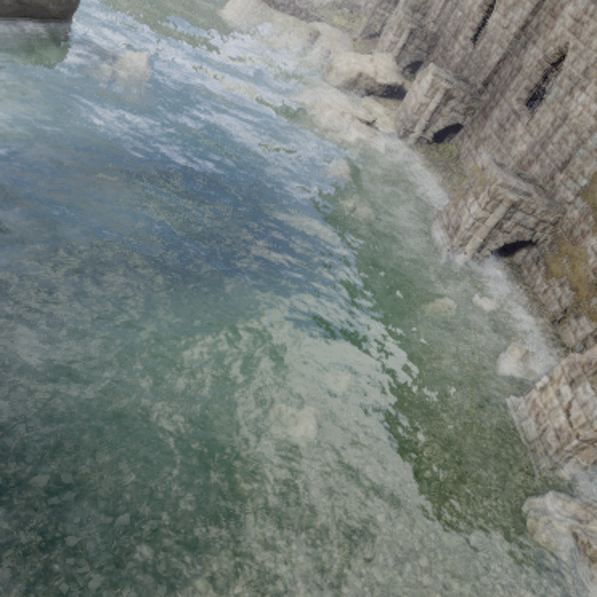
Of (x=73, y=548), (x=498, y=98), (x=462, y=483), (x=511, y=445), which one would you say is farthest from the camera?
(x=498, y=98)

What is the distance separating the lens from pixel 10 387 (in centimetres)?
1021

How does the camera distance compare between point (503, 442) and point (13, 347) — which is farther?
point (503, 442)

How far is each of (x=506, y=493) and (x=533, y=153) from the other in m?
15.1

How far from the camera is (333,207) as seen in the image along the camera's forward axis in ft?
67.3

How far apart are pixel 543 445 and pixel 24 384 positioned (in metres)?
12.0

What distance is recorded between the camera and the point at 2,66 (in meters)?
18.9

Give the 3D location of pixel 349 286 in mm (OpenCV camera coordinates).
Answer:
(1754, -392, 17015)

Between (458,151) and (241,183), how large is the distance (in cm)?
1292

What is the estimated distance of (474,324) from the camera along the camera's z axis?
16.9 m

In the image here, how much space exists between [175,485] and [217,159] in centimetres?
1390

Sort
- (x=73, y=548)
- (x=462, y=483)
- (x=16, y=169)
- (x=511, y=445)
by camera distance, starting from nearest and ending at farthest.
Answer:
(x=73, y=548)
(x=462, y=483)
(x=511, y=445)
(x=16, y=169)

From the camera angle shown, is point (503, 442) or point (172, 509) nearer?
point (172, 509)

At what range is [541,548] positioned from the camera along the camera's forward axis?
10.9 m

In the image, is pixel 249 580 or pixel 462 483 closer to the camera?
pixel 249 580

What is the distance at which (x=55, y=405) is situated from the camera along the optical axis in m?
10.3

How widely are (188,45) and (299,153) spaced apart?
10471 millimetres

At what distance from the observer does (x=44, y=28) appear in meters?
19.5

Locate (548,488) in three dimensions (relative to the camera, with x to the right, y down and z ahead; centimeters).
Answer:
(631, 480, 1223)

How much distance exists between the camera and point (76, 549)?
842cm

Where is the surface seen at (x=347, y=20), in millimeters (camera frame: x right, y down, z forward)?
(3959, -21427, 39790)

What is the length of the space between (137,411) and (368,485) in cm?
514

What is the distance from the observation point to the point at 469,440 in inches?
510
